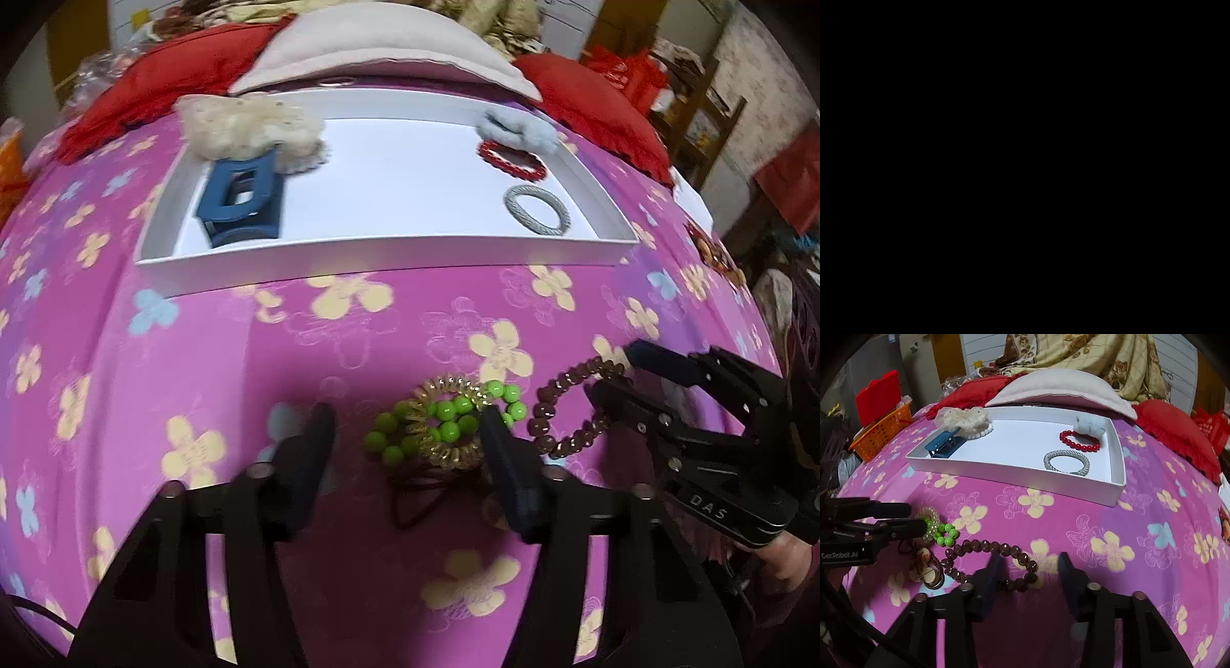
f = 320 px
Who's farther from the camera here, the surface at x=356, y=241 or the surface at x=529, y=284?
surface at x=529, y=284

Guess how far the surface at x=495, y=173 is from the lens. I need it in inches. Digits only.
9.5

How long would a straight line from the surface at x=495, y=173 to the surface at x=529, y=284 be? I need it in inches. Digits only.
4.7

What distance is there between the surface at x=181, y=288 and the surface at x=452, y=401? I need it in inches. Digits only.
6.0

